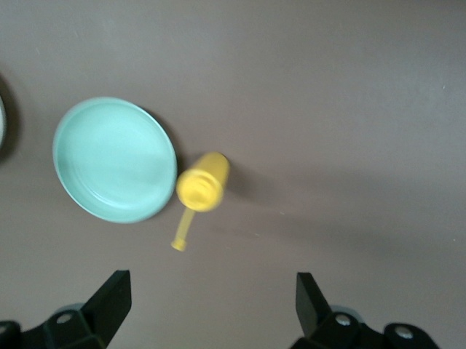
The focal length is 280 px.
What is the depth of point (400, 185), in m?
0.438
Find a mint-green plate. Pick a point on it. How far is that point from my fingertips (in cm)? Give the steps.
Where the fingertips would meet: pixel (216, 278), depth ≈ 16.4 cm
Mint-green plate: pixel (115, 159), depth ≈ 46.0 cm
Ahead = object depth - fingertip depth = 46.0 - 16.4 = 29.6 cm
Right of the fingertips ≈ -18.4 cm
Down from the fingertips ≈ -8.6 cm
Straight-line distance = √(ahead² + right² + down²) = √(29.6² + (-18.4)² + (-8.6)²) = 35.9 cm
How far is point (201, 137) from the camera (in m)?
0.445
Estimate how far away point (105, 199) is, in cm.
47.6
